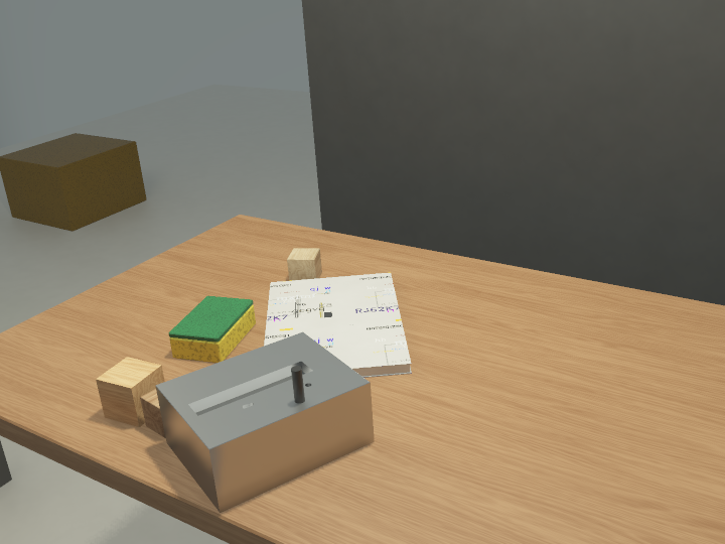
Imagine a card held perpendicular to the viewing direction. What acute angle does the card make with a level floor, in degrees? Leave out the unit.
65
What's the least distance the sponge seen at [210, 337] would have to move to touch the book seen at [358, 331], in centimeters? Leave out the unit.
1.5
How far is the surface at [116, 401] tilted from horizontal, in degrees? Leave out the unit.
90
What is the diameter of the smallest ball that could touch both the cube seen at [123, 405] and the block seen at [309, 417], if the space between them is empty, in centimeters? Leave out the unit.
4.6
